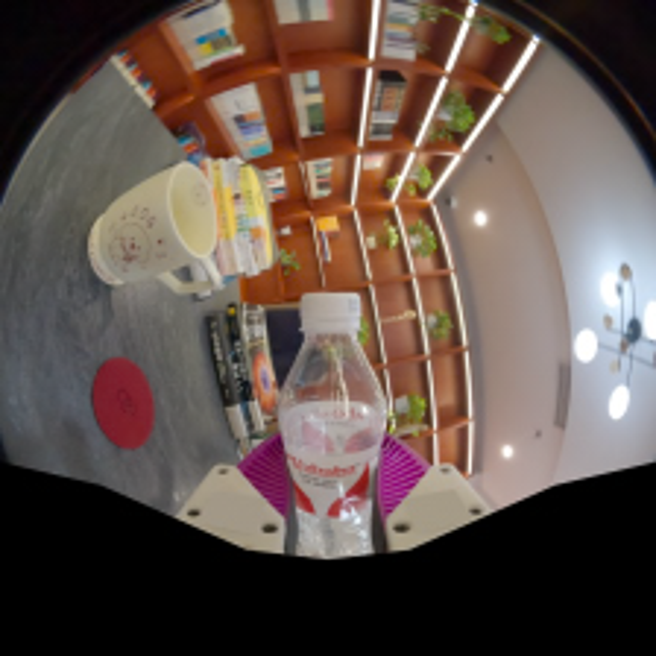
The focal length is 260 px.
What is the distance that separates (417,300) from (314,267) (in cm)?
106.2

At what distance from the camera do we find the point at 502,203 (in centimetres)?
150.8

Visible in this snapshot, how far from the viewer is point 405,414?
226.8 centimetres

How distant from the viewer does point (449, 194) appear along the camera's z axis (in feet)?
7.25

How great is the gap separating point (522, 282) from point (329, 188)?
188.3 cm

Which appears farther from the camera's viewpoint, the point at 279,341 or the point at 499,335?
the point at 499,335

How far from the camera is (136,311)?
21.6 centimetres

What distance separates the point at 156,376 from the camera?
23.6 centimetres

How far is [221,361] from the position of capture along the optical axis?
386mm

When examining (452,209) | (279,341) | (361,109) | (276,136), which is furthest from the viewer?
(452,209)

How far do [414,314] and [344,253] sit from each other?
0.93 metres

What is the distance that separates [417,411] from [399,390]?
325mm

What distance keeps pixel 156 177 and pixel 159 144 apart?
21.7 centimetres

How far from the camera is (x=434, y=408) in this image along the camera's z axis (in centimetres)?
232.2

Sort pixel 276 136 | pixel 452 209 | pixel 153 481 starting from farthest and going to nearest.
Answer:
1. pixel 452 209
2. pixel 276 136
3. pixel 153 481

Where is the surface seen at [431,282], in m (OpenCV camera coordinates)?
(1.059, -0.459, 2.463)

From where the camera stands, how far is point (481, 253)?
78.39 inches

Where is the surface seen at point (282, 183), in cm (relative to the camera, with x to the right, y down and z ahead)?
(-39.8, -124.0, 193.2)

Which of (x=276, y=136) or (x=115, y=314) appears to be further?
(x=276, y=136)

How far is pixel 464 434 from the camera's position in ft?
7.92

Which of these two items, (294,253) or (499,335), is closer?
(499,335)

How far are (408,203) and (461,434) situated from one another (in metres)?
2.57

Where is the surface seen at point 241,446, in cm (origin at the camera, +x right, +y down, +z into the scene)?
(-15.8, 21.6, 40.8)
